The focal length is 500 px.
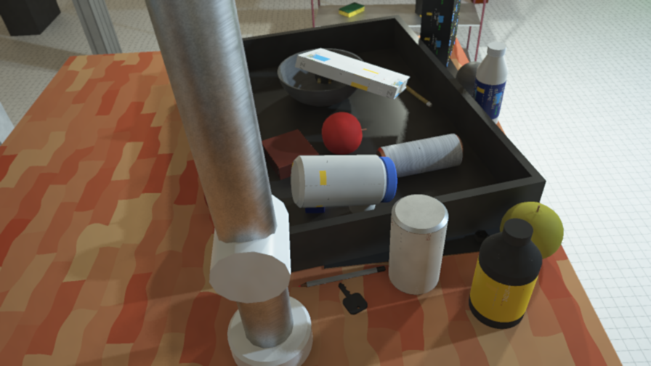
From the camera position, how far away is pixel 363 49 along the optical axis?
1154mm

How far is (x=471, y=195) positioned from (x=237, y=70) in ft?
1.389

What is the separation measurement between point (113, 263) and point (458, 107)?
61.8cm

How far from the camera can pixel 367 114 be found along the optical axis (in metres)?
0.965

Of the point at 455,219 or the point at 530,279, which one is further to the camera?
the point at 455,219

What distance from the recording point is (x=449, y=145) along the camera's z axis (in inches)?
31.41

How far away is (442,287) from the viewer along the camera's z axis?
2.156ft

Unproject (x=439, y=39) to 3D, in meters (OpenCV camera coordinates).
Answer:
(0.238, -0.301, 1.052)

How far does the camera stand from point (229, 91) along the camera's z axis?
0.355 metres

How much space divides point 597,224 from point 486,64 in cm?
114.0

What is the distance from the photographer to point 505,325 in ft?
1.975

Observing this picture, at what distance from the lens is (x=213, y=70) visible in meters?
0.339

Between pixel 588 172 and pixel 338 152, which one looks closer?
pixel 338 152

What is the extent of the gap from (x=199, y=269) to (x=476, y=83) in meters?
0.563

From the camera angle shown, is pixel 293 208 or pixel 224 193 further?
pixel 293 208

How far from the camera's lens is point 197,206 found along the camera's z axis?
80.0 cm

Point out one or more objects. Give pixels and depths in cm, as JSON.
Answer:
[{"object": "box", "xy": [286, 151], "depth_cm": 84.6}, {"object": "pencil", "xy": [344, 277], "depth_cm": 67.1}, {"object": "jar", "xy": [342, 180], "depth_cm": 66.1}, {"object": "book", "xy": [353, 72], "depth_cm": 84.6}]

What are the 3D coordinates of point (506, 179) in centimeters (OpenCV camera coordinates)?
(27.8, -0.6, 76.9)
